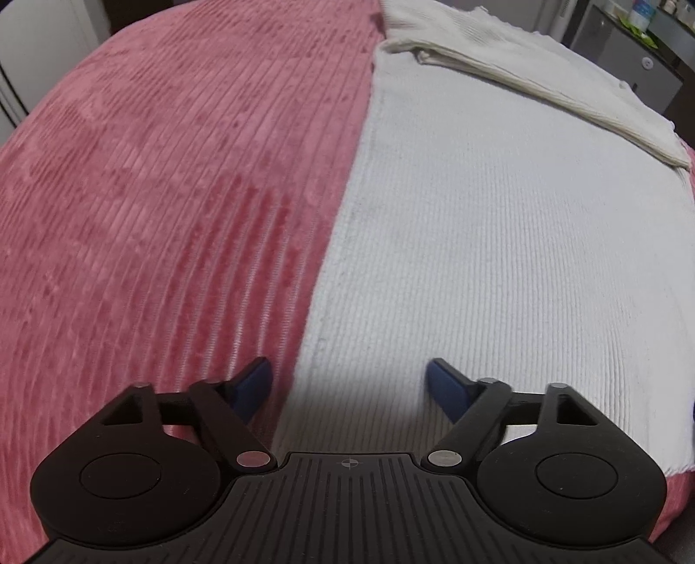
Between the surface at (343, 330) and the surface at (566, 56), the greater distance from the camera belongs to the surface at (566, 56).
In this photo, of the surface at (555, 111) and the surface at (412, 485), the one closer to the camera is the surface at (412, 485).
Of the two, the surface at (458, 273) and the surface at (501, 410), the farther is the surface at (458, 273).
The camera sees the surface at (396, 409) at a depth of 13.8cm.
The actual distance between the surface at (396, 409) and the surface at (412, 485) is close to 8.7cm.
